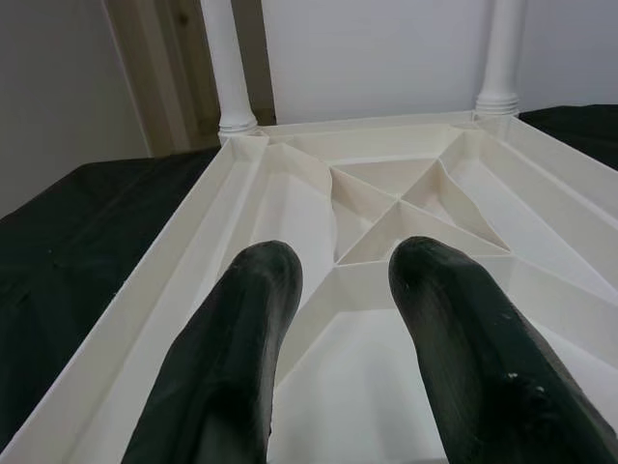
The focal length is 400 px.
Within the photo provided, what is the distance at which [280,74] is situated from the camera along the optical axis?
496mm

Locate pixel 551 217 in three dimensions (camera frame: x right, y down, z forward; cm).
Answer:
(17.5, -0.9, 28.9)

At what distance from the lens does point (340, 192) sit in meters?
0.324

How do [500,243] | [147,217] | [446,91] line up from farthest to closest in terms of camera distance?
[446,91]
[147,217]
[500,243]

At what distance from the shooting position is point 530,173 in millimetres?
333

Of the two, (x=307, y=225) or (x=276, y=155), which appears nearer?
(x=307, y=225)

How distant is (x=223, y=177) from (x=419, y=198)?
0.557 ft

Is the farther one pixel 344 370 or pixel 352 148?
pixel 352 148

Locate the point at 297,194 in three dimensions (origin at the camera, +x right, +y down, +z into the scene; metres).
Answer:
(-0.013, -0.031, 0.338)

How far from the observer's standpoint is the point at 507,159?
36.7 cm

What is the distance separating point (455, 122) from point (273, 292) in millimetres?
432

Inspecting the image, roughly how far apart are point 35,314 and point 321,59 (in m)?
0.403

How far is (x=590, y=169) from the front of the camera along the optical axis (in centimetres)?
32.0

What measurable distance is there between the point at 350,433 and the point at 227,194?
227 mm

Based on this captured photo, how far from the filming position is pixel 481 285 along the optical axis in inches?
2.78

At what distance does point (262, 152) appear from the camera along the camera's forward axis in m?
0.404

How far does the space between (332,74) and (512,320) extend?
48.2 cm

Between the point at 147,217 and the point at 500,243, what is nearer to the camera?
the point at 500,243

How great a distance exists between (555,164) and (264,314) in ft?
1.198

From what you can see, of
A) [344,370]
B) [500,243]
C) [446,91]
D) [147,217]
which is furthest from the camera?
[446,91]

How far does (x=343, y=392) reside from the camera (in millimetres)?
156

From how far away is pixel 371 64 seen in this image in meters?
0.491

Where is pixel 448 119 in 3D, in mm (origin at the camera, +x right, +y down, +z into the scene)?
(157, -129, 456)
